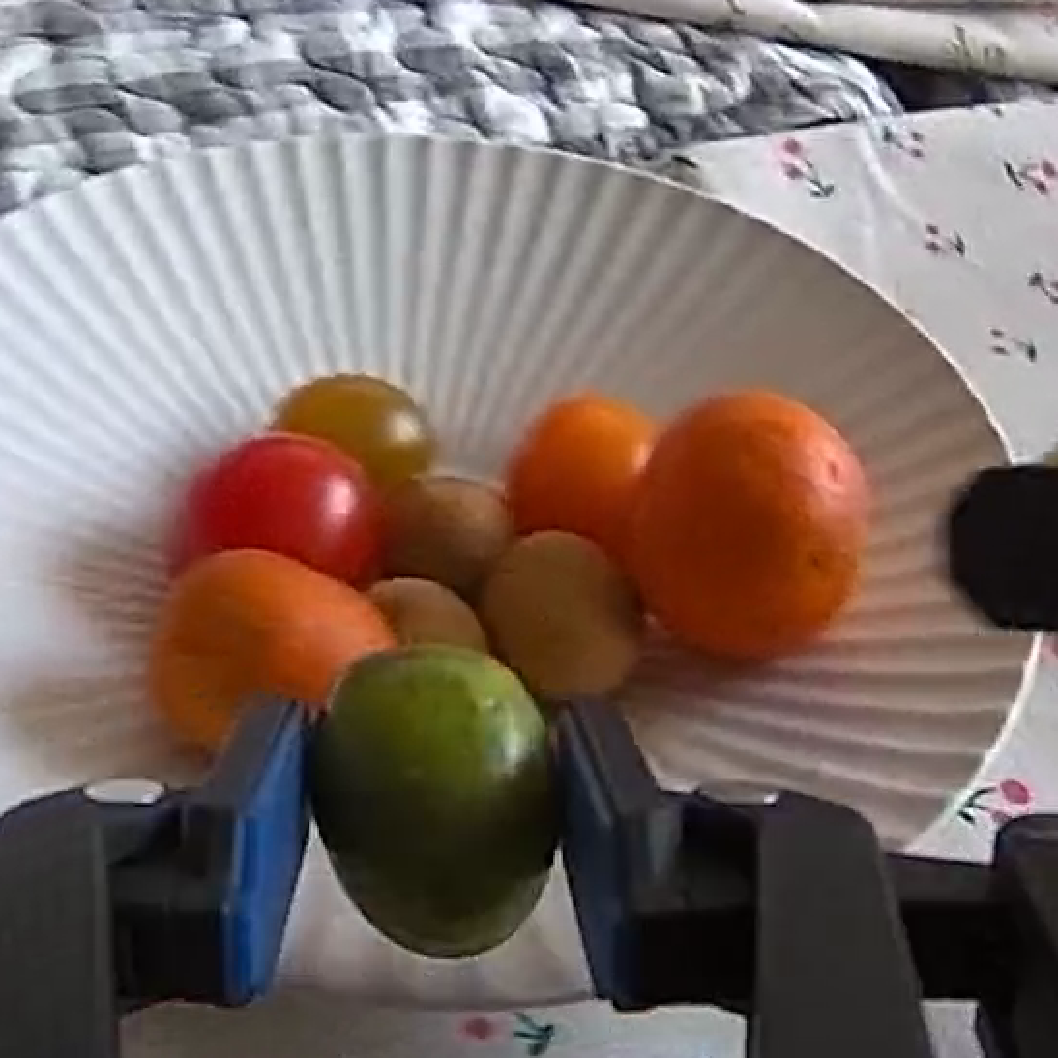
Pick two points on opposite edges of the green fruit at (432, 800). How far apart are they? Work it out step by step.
True size ≈ 3.1 cm
Edge pixels: (409, 649), (457, 957)
Apparent size = √((457 − 409)² + (957 − 649)²) = 312 px
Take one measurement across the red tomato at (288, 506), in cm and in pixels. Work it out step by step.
True size ≈ 3.2 cm
Edge pixels: (186, 499), (375, 512)
Apparent size = √((375 − 186)² + (512 − 499)²) = 189 px
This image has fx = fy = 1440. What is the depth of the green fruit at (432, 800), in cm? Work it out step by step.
Distance from the camera = focal length × true size ÷ apparent size = 1440 × 3.1 ÷ 312 = 14.3 cm
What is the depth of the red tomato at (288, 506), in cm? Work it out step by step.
Distance from the camera = focal length × true size ÷ apparent size = 1440 × 3.2 ÷ 189 = 24.4 cm
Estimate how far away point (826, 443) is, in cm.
22.4
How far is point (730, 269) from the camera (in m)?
0.305
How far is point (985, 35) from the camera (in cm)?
42.7
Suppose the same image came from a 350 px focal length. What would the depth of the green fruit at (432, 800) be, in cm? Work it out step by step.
Distance from the camera = focal length × true size ÷ apparent size = 350 × 3.1 ÷ 312 = 3.5 cm
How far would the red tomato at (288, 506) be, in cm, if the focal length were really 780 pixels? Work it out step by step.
Distance from the camera = focal length × true size ÷ apparent size = 780 × 3.2 ÷ 189 = 13.2 cm
